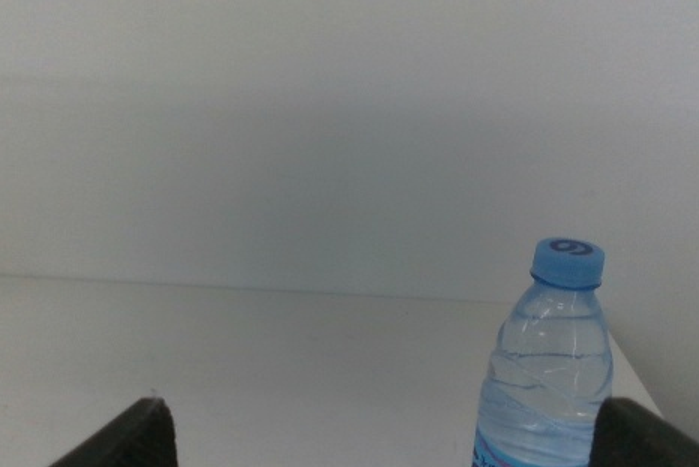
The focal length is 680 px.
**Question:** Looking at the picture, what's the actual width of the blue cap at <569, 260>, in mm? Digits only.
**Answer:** 30

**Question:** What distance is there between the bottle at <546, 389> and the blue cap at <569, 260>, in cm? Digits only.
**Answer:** 6.4

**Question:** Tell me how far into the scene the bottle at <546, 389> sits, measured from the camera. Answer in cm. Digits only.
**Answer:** 32.5

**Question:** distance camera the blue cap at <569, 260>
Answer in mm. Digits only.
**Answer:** 309

